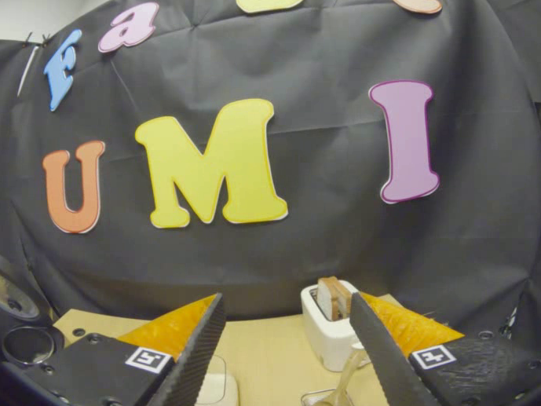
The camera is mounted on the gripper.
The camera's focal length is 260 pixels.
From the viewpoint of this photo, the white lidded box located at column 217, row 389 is 39.5 cm away.
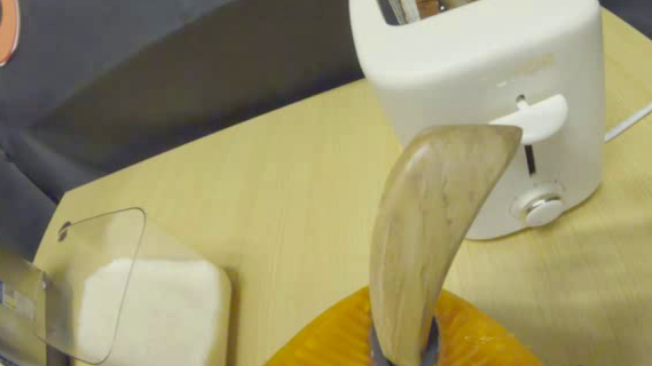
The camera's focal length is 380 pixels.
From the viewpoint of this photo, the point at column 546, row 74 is 13.9 cm away.
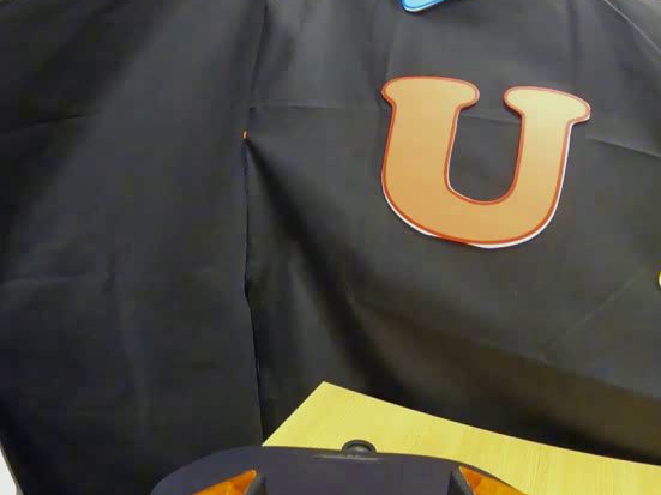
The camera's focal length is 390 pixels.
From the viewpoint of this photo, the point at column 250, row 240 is 73.5 cm away.
